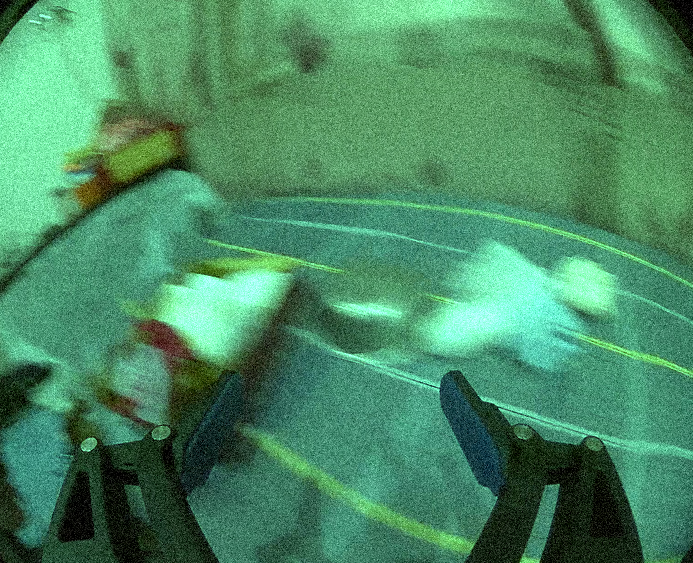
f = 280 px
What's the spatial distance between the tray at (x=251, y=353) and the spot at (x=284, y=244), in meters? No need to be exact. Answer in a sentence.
As the crow flies, the tray at (x=251, y=353) to the spot at (x=284, y=244) is 0.28 m.
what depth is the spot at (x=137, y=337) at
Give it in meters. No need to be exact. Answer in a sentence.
The range from the camera to the spot at (x=137, y=337) is 0.22 m.
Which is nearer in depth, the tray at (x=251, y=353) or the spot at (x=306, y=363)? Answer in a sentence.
Looking at the tray at (x=251, y=353) and the spot at (x=306, y=363), the camera sits closer to the tray at (x=251, y=353).
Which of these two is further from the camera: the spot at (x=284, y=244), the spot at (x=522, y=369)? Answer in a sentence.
When the spot at (x=284, y=244) and the spot at (x=522, y=369) are compared by camera distance, the farther is the spot at (x=284, y=244).
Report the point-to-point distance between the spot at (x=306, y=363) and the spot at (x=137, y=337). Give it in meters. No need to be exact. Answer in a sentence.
The straight-line distance between the spot at (x=306, y=363) and the spot at (x=137, y=337) is 0.17 m.
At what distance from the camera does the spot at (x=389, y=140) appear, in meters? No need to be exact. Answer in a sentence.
The scene depth at the spot at (x=389, y=140) is 0.49 m.
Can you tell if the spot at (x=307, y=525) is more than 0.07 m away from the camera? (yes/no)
Yes.
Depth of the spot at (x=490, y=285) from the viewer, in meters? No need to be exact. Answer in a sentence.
From the viewpoint of this photo, the spot at (x=490, y=285) is 0.26 m away.
